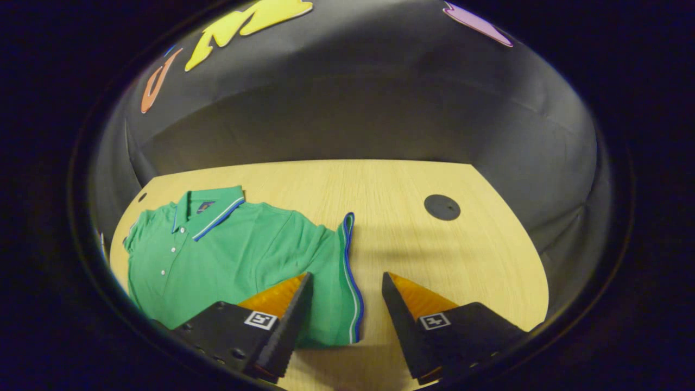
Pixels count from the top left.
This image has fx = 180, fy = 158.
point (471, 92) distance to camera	175 mm.
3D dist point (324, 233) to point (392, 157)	224 mm.
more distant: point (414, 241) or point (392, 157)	Point (392, 157).
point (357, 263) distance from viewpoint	160 mm.
